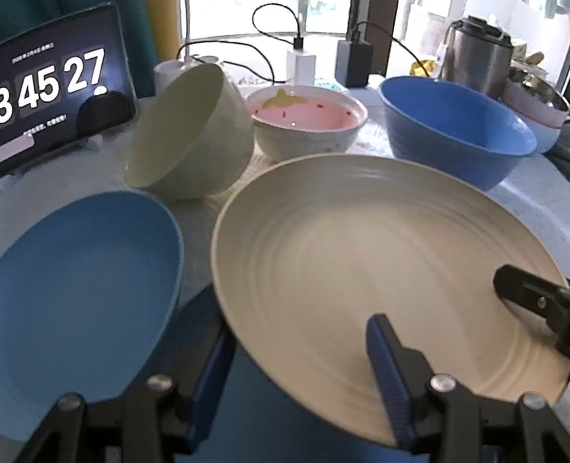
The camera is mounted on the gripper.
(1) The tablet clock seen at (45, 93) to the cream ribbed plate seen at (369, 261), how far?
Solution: 40.1 centimeters
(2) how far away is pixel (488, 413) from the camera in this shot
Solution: 6.0 centimeters
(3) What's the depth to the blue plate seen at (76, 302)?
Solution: 18.6 centimeters
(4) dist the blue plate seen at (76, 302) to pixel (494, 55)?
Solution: 47.9 centimeters
